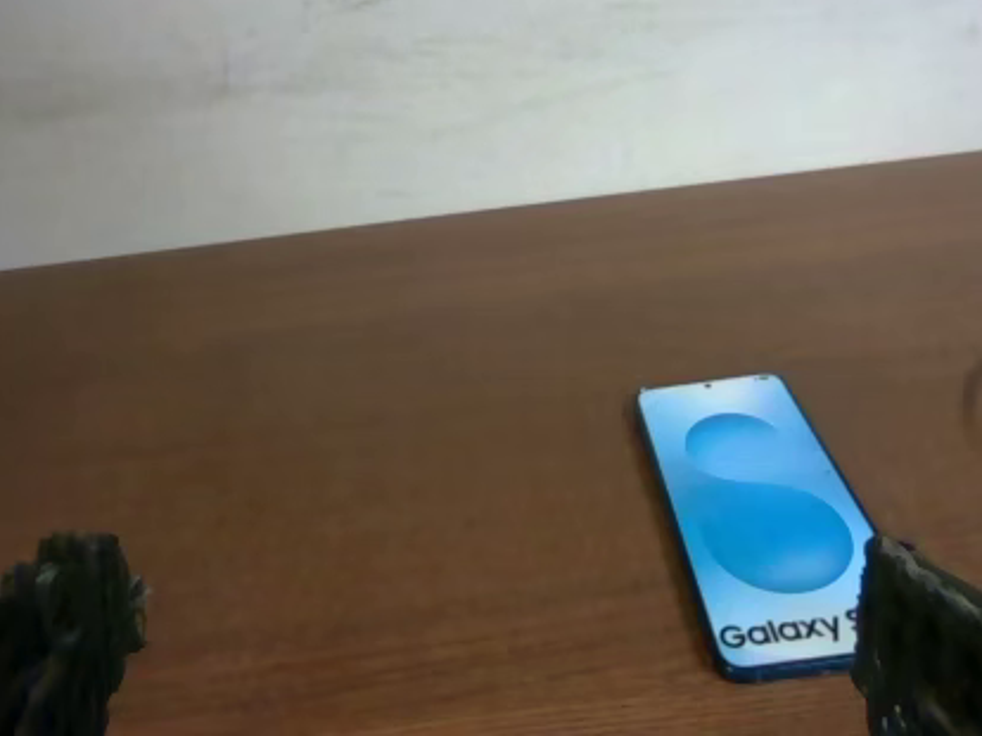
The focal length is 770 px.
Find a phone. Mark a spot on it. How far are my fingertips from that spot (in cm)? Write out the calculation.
Where the fingertips would meet: pixel (501, 583), depth: about 9.5 cm
Phone: pixel (774, 525), depth: about 31.1 cm
Ahead = object depth - fingertip depth = 31.1 - 9.5 = 21.6 cm
Right of the fingertips: about 10.8 cm
Down from the fingertips: about 5.3 cm
Total distance = sqrt(ahead^2 + right^2 + down^2) = sqrt(21.6^2 + 10.8^2 + 5.3^2) = 24.7 cm
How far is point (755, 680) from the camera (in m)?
0.261
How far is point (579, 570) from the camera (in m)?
0.309
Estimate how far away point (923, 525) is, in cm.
31.0
